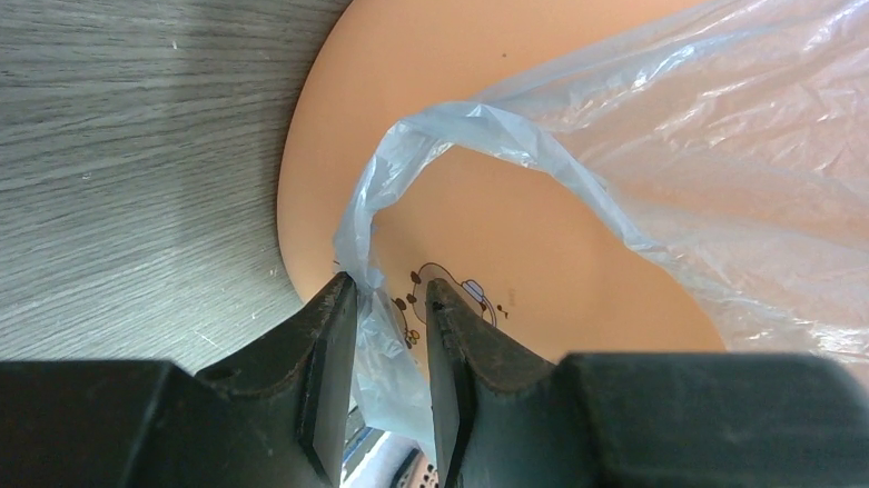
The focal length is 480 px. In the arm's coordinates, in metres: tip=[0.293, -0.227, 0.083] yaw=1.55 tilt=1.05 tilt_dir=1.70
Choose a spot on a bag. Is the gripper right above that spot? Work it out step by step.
Bag: at (720, 176)
Where the gripper would land: (368, 272)
Offset right in the picture ≈ 0.036 m
Offset up in the picture ≈ 0.045 m
Picture right, in the arm's axes = (cos(yaw), sin(yaw)) = (cos(1.55), sin(1.55)) = (0.021, 1.000)
Picture up, in the arm's axes = (-sin(yaw), cos(yaw)) = (-1.000, 0.021)
Move = offset right × picture right + offset up × picture up = 0.036 × (0.021, 1.000) + 0.045 × (-1.000, 0.021) = (-0.044, 0.037) m
New position = tip + move = (0.293, -0.227) + (-0.044, 0.037) = (0.249, -0.190) m
Distance to move = √((-0.044)² + 0.037²) = 0.057 m
Lined up (within 0.02 m)? 0.057 ≥ 0.02, so no
